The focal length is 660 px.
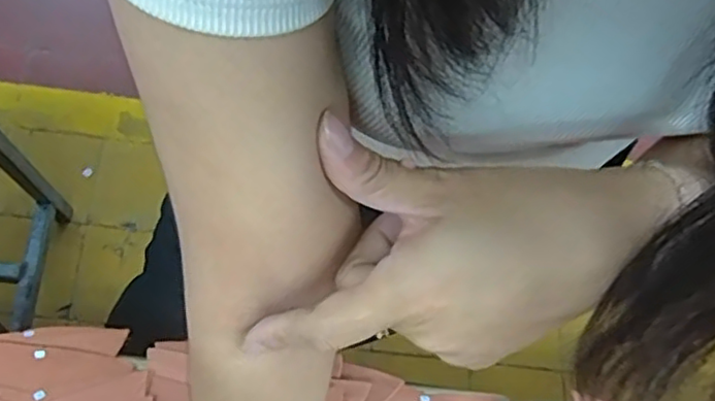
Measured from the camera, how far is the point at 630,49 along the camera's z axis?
9.47 inches

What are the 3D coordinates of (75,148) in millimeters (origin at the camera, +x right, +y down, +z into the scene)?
(-593, -109, 1315)

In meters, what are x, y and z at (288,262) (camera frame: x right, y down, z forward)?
(-0.027, 0.024, 0.248)

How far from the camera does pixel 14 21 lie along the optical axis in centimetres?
136.9

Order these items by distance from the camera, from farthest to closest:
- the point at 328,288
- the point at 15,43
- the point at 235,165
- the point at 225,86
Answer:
the point at 15,43 > the point at 328,288 > the point at 235,165 > the point at 225,86

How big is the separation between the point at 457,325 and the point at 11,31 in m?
1.431

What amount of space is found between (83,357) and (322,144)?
0.363 meters

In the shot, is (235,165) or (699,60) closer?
(235,165)

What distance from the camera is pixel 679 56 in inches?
9.67

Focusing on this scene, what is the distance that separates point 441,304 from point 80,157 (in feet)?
4.058

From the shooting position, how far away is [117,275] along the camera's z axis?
124.9 centimetres

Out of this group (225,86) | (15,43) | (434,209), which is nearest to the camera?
(225,86)

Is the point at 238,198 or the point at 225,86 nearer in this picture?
the point at 225,86

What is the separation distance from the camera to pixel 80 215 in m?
1.253

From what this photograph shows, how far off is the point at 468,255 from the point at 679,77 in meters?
0.097

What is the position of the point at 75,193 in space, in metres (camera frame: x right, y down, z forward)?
(-0.572, -0.015, 1.265)

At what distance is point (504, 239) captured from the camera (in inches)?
9.29

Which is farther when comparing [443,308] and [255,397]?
[255,397]

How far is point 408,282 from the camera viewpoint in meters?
0.234

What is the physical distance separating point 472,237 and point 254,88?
9.2cm

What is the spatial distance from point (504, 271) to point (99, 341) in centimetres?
39.5

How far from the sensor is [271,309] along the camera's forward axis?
0.267m

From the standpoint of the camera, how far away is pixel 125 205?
4.217ft
